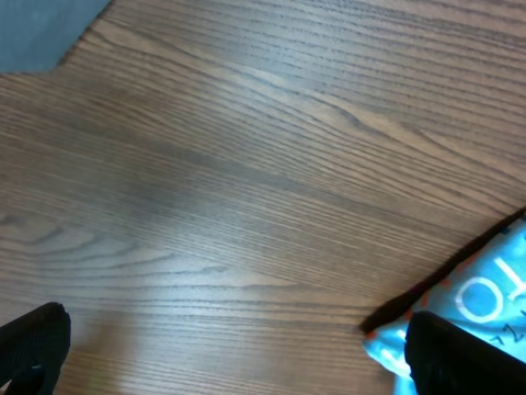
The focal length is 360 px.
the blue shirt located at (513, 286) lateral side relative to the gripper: Right
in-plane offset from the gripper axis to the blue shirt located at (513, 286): Right by 9.5 inches and down by 5.3 inches
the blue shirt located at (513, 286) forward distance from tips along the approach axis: 6.9 inches
